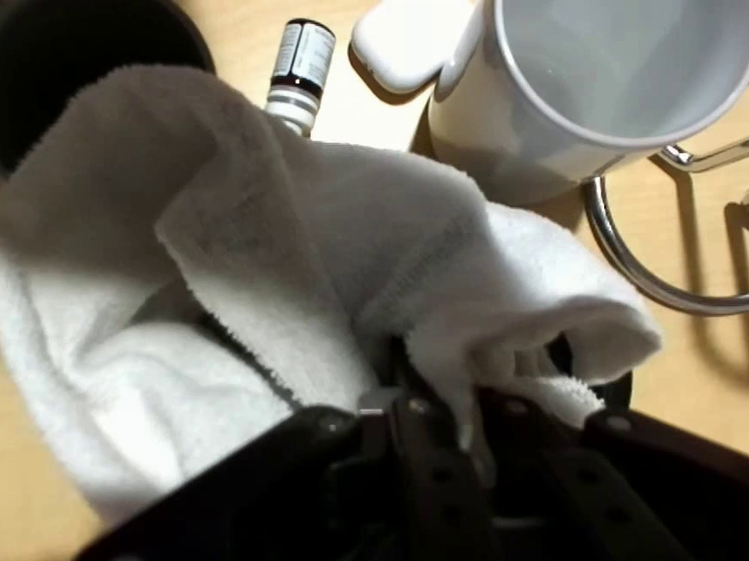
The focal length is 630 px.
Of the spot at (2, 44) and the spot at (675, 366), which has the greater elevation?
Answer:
the spot at (2, 44)
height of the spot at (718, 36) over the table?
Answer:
10.9 centimetres
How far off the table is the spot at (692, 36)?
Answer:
9.9 centimetres
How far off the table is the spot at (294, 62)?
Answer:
2.3 centimetres
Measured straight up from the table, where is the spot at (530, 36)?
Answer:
3.9 centimetres
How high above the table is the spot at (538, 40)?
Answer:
3.6 centimetres
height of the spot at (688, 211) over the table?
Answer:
0.0 centimetres
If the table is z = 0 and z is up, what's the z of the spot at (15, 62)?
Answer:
7.4 centimetres
